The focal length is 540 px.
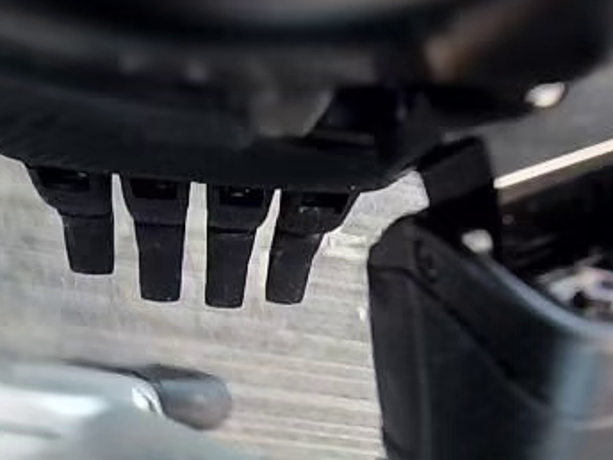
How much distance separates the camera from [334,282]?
0.61 m

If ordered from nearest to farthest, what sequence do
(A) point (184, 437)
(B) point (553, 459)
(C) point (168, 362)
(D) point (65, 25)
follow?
(D) point (65, 25)
(B) point (553, 459)
(A) point (184, 437)
(C) point (168, 362)

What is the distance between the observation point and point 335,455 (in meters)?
0.58

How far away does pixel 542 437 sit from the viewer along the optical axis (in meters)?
0.07

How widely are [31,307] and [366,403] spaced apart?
374 mm

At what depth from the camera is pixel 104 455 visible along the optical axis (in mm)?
160

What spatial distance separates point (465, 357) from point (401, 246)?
20mm

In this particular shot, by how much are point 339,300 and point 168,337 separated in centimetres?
19.5

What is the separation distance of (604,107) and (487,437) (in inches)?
1.78

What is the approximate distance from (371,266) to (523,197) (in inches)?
1.27

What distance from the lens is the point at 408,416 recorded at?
0.09m

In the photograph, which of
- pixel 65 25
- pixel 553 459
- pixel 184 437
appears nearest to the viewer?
pixel 65 25

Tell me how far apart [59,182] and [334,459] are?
55.3 centimetres

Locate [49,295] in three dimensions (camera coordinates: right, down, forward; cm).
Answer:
(-25.9, 6.5, 52.1)

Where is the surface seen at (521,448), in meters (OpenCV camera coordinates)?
(0.030, 0.031, 0.075)

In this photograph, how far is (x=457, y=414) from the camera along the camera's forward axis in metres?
0.08

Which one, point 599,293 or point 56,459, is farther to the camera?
point 56,459

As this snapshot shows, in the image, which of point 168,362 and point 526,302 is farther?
point 168,362

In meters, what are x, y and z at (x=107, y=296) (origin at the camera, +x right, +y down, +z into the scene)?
(-0.205, 0.068, 0.536)

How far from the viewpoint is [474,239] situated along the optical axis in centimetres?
7.4

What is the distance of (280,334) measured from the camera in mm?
584

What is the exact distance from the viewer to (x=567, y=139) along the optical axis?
70 millimetres
